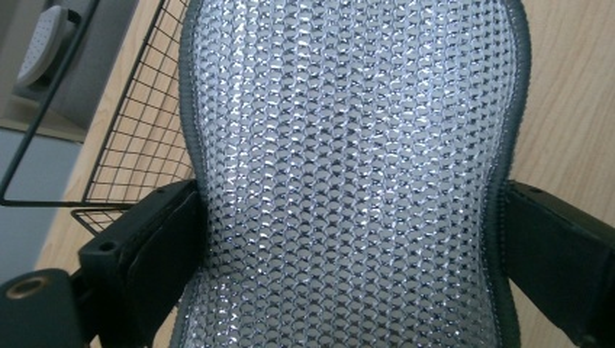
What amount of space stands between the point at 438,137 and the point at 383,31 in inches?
1.18

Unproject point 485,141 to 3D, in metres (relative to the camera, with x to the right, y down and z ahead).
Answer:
(0.045, -0.008, 0.080)

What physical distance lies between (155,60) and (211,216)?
30.0 cm

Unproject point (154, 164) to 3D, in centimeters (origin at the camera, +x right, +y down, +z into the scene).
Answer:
(-14.4, -0.9, 29.6)

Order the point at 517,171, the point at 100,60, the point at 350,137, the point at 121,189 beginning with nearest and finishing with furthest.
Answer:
1. the point at 350,137
2. the point at 517,171
3. the point at 121,189
4. the point at 100,60

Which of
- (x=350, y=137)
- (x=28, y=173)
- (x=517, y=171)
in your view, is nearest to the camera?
(x=350, y=137)

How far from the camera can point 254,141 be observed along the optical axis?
0.260 feet

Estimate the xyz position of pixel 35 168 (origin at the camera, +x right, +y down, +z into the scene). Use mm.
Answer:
(-951, -19, 1091)

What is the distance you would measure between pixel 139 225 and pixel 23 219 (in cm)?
142.0

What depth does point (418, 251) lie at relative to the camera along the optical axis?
81 mm

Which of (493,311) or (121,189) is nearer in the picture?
(493,311)

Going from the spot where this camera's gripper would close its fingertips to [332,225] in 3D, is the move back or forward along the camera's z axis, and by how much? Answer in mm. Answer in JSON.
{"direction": "back", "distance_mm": 33}

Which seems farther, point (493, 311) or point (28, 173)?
point (28, 173)

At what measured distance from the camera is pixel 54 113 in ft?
4.446

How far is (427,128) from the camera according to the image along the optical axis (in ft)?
0.258

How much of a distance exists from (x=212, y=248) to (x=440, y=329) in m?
0.064

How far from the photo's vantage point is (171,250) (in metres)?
0.072

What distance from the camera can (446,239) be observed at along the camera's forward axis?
0.081 meters

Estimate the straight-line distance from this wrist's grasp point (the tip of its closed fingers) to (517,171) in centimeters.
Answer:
13.1

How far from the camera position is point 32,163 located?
1.077 meters

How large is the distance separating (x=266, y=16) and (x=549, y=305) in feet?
0.316

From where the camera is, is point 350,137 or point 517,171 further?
point 517,171

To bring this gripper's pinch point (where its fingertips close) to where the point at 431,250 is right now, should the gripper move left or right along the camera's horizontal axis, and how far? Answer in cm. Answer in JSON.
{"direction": "right", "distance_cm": 2.2}

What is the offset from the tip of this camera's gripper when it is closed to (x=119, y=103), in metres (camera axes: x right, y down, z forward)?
(-0.136, -0.055, 0.097)

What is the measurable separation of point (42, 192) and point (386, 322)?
1.436m

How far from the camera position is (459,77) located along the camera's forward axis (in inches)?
3.07

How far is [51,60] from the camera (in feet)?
4.394
